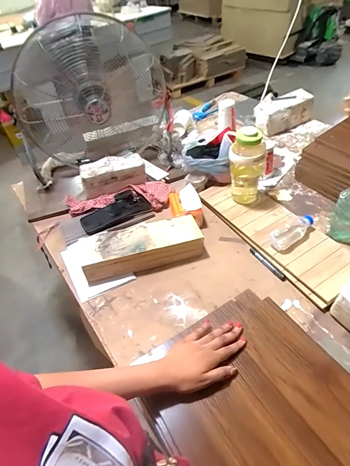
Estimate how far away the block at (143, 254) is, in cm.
84.6
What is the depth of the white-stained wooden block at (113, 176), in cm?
107.7
